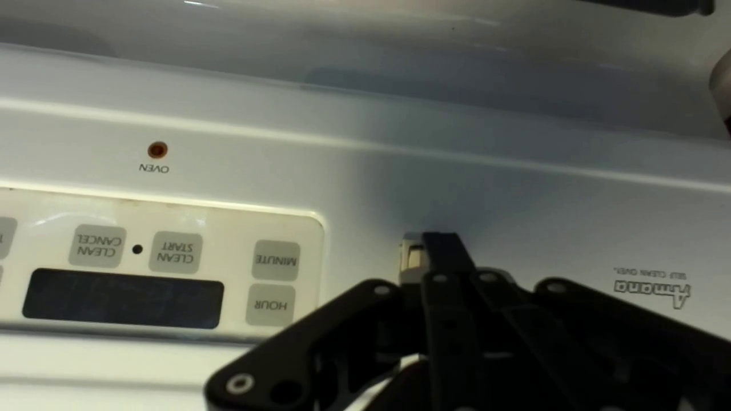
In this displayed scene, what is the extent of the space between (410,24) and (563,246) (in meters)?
0.18

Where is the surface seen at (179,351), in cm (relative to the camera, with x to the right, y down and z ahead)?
(-7.2, 5.5, 15.9)

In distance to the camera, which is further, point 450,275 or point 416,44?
point 416,44

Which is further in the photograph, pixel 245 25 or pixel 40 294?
pixel 245 25

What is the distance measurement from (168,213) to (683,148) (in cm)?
25.3

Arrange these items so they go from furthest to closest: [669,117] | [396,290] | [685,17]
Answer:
[669,117]
[685,17]
[396,290]

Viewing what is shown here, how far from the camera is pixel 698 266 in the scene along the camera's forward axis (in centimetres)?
19.7

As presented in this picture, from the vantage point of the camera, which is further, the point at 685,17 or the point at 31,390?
the point at 685,17

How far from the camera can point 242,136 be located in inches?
7.18

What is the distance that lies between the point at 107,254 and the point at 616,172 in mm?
232

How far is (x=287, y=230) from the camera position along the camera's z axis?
6.98 inches

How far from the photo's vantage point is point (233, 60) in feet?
0.97

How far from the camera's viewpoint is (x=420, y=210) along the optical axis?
18.6 centimetres

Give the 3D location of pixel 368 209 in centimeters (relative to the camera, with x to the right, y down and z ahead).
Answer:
(0.0, 0.1, 18.2)

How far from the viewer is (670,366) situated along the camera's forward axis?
0.10 m

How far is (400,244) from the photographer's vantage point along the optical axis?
180 mm

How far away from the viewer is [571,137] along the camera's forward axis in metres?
0.21

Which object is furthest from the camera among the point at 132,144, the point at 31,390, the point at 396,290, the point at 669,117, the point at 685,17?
the point at 669,117

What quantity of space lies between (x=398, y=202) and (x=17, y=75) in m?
0.17

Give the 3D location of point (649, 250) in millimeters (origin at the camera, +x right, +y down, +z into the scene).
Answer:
(131, 20, 196)

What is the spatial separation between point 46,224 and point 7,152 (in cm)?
3.3

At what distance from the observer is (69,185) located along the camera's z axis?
16.7 cm

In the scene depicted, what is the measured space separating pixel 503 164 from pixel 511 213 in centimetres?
2.4
